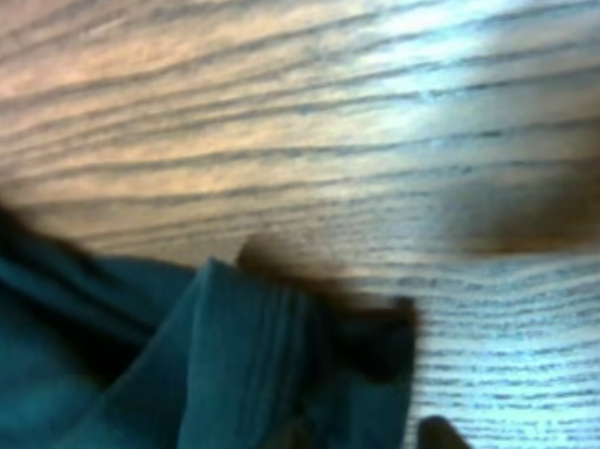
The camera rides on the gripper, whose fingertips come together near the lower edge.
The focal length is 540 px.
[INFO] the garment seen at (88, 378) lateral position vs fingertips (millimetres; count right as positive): -73
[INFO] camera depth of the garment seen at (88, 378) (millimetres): 143
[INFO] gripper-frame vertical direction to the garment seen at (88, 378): down
